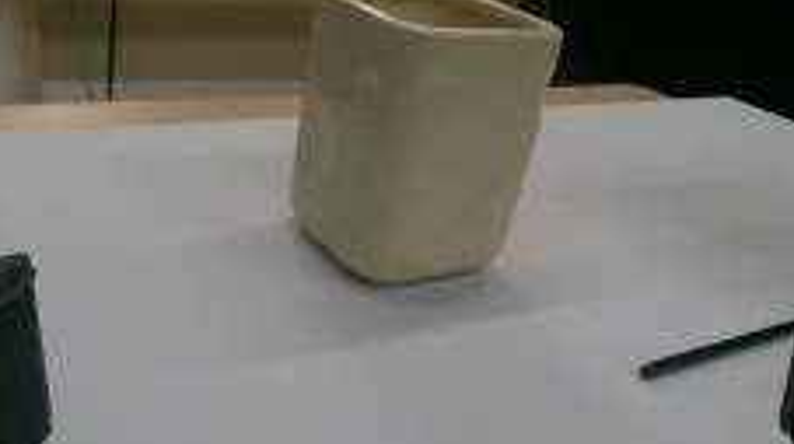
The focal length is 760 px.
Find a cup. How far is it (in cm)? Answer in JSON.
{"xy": [417, 131], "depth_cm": 27.8}
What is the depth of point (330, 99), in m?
0.306
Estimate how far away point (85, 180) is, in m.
0.377
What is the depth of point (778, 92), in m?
1.140
